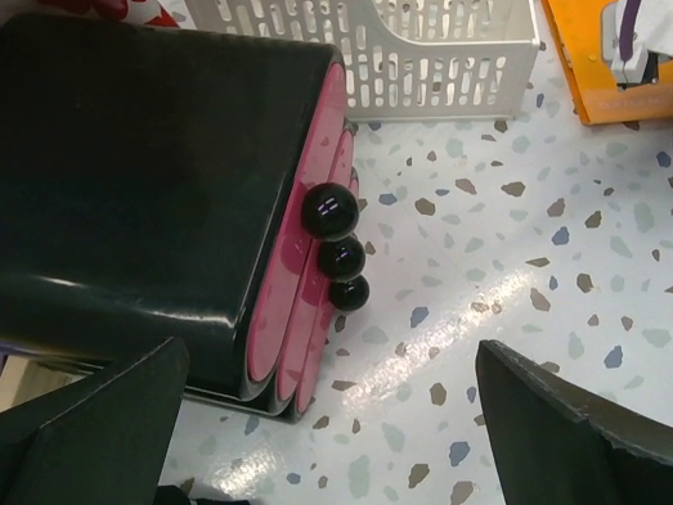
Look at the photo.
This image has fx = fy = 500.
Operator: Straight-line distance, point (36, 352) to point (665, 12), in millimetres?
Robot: Somewhere around 398 mm.
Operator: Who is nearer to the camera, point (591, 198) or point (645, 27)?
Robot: The nearer one is point (645, 27).
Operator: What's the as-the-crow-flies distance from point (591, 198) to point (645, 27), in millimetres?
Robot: ~147 mm
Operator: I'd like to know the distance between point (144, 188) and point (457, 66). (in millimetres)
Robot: I get 272 mm.
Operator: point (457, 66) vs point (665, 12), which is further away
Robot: Point (457, 66) is further away.
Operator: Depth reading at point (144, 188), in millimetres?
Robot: 239 mm from the camera.
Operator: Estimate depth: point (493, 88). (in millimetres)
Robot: Its depth is about 407 mm.
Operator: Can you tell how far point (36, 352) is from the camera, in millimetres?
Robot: That's 246 mm.
